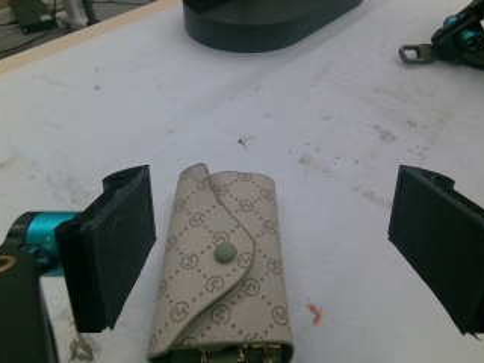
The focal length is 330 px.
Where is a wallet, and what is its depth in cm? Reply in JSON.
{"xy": [223, 321], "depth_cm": 14.0}
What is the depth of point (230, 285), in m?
0.146
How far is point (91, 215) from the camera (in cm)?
7.5
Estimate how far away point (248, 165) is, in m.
0.240
